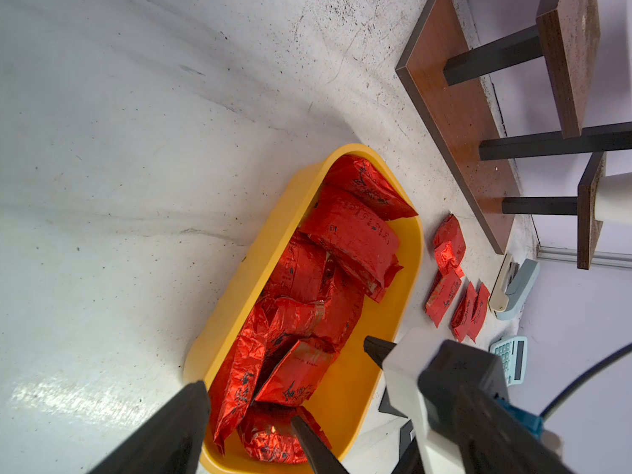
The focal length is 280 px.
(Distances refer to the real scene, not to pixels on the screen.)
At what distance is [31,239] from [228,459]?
167 mm

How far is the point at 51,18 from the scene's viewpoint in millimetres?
167

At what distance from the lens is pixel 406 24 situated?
355 mm

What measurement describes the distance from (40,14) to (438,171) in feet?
1.416

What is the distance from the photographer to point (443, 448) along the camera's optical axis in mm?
118

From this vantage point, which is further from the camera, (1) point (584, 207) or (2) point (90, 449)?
(1) point (584, 207)

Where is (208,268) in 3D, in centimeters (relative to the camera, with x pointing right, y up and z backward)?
(-8.3, -2.3, -22.9)

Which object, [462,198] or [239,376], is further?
[462,198]

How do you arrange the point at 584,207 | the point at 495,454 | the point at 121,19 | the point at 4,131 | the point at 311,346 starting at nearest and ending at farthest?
1. the point at 495,454
2. the point at 4,131
3. the point at 121,19
4. the point at 311,346
5. the point at 584,207

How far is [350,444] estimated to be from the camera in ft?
0.820

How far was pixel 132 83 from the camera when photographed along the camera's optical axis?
0.190 m

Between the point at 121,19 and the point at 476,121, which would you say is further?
the point at 476,121

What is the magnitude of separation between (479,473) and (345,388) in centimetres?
21.6

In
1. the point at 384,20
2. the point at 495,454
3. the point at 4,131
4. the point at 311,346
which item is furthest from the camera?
the point at 384,20

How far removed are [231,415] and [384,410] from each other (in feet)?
0.912

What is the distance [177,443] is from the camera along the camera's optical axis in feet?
0.261

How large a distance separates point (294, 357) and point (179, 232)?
12.5cm

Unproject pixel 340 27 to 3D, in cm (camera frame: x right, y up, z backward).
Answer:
(2.7, 20.1, -29.1)

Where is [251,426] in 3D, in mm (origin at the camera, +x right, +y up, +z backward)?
(-45, -126, -206)

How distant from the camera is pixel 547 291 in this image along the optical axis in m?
0.797

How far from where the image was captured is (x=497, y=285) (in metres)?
0.621

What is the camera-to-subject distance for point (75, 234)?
179 millimetres

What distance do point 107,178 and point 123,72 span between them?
0.063 m
